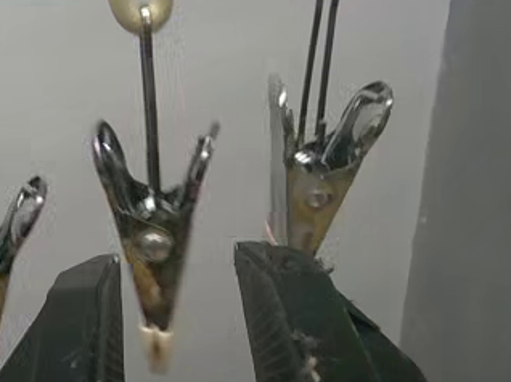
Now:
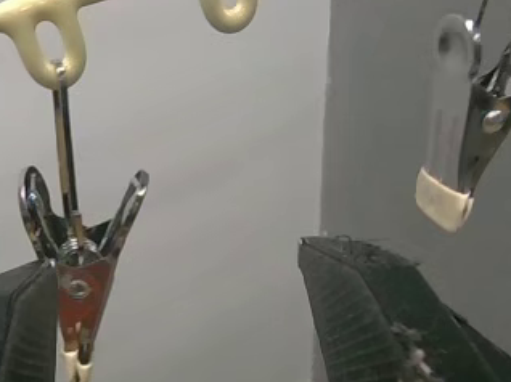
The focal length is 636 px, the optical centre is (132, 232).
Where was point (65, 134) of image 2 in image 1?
moved
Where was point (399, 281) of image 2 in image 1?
on the gripper
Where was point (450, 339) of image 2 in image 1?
on the gripper
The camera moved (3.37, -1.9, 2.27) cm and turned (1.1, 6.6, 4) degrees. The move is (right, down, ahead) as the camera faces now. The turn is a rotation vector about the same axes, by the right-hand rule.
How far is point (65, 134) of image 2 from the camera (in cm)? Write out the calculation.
Same point in image 1: it moved, so can't triangulate
Depth by eye ~ 20.2 cm
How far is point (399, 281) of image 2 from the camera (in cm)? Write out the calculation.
Same point in image 1: it moves with the camera, so can't triangulate
Depth by eye ~ 8.0 cm
